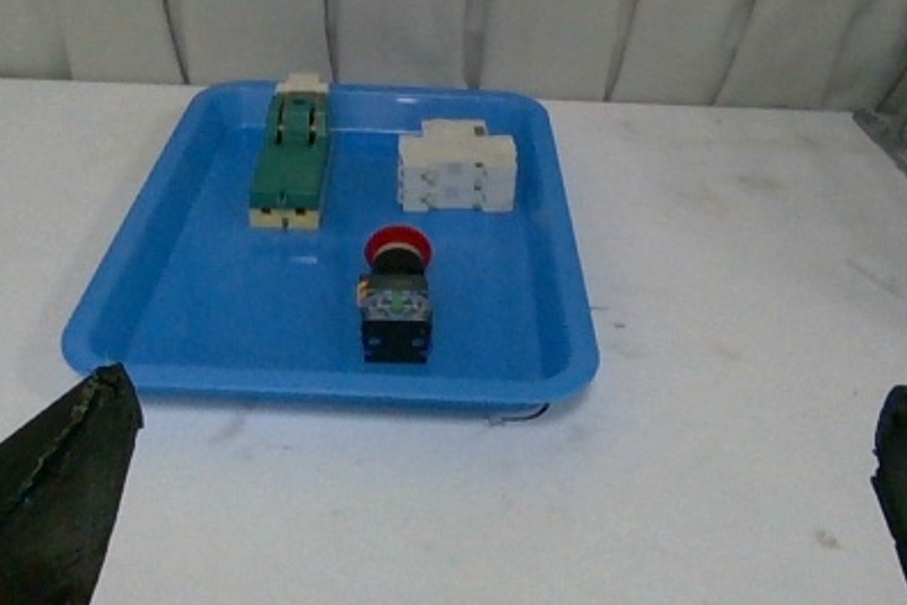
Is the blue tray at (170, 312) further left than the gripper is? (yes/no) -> Yes.
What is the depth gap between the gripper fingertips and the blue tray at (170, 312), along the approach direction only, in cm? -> Approx. 33 centimetres.
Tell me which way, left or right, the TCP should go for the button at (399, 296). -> Left.
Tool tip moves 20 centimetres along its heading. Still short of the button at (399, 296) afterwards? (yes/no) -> Yes.
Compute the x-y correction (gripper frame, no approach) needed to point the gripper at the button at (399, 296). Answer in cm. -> Left: 1 centimetre and down: 22 centimetres.
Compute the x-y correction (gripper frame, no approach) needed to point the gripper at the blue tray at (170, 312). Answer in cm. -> Left: 14 centimetres and down: 25 centimetres.
